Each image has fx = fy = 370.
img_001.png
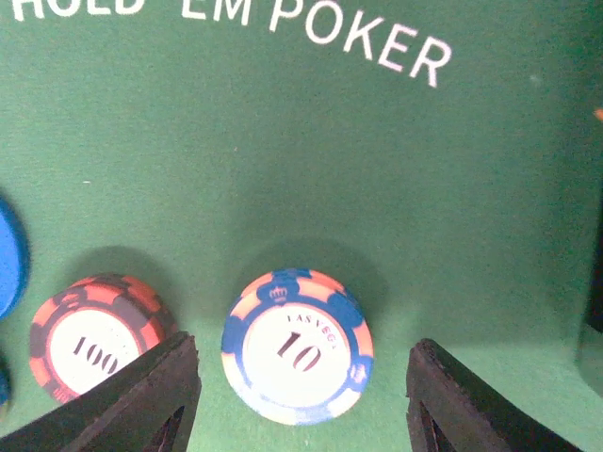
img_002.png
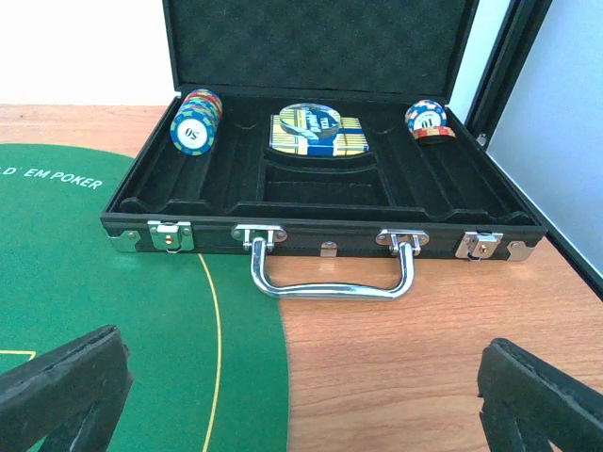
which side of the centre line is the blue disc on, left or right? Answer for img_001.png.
left

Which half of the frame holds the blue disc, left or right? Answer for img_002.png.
right

